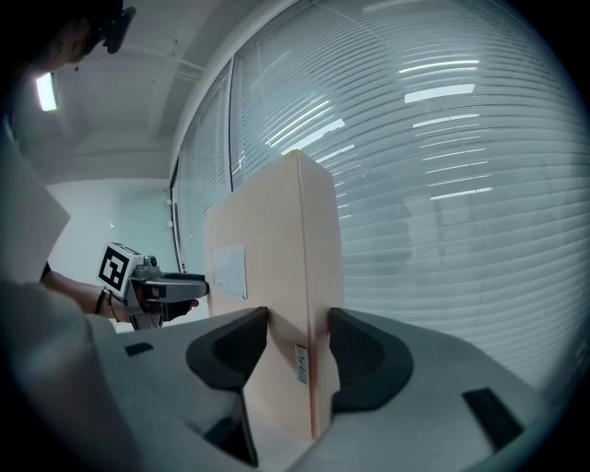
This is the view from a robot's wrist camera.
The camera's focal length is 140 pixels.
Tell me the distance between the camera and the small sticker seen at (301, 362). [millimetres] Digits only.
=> 83
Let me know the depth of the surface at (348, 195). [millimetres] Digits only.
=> 223
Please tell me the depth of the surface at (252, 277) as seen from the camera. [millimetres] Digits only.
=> 111
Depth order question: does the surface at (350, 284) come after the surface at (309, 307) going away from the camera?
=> yes
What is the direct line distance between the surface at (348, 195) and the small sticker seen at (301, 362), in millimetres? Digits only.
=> 231
